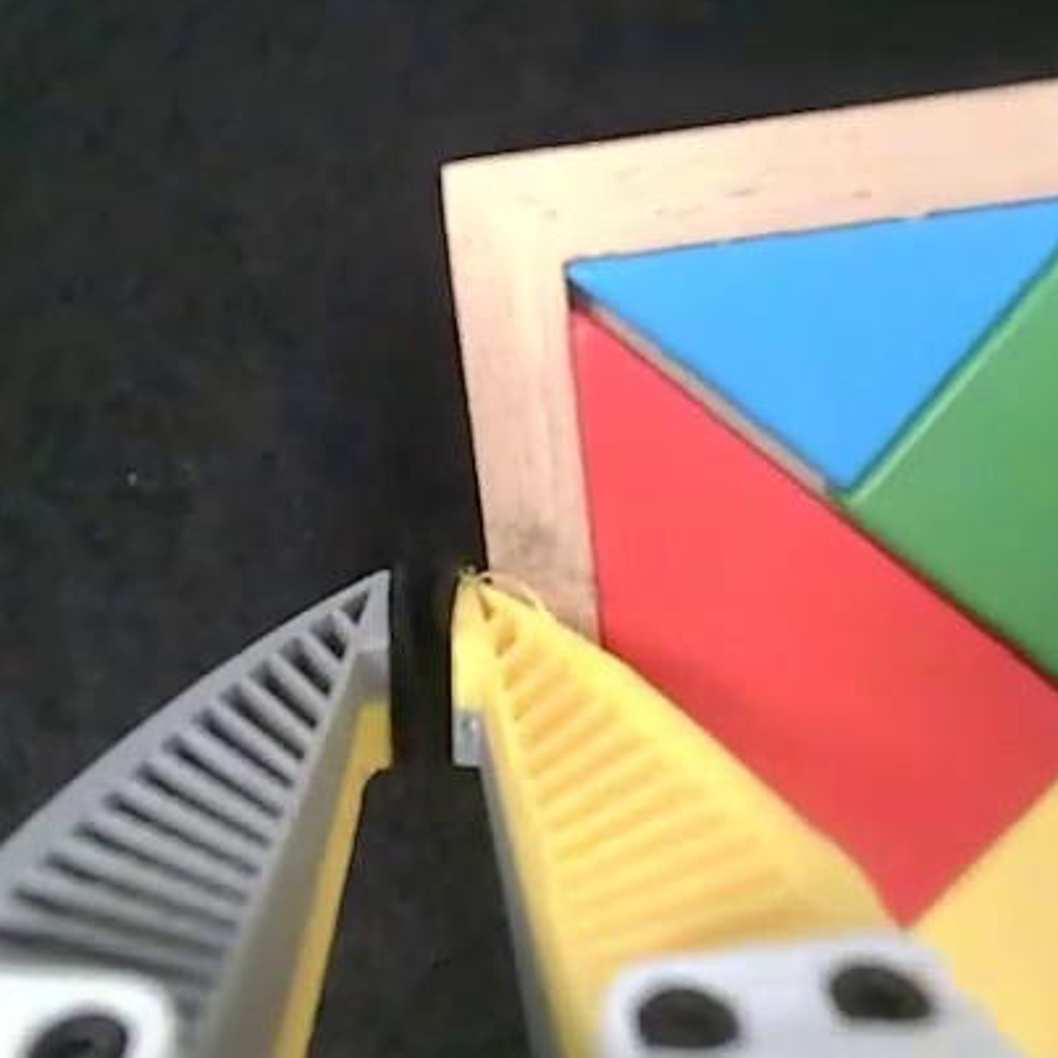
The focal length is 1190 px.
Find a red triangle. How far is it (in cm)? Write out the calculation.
Pixel: (893, 720)
Endpoints: (581, 434), (1004, 826)
Apparent size = √((1004 − 581)² + (826 − 434)²) = 577 px
Physical size ≈ 5.6 cm
Distance from the camera = focal length × physical size ÷ apparent size = 1190 × 5.6 ÷ 577 = 11.5 cm
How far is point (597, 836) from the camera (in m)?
0.09
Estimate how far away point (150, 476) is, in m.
0.12
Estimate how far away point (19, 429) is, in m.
0.12
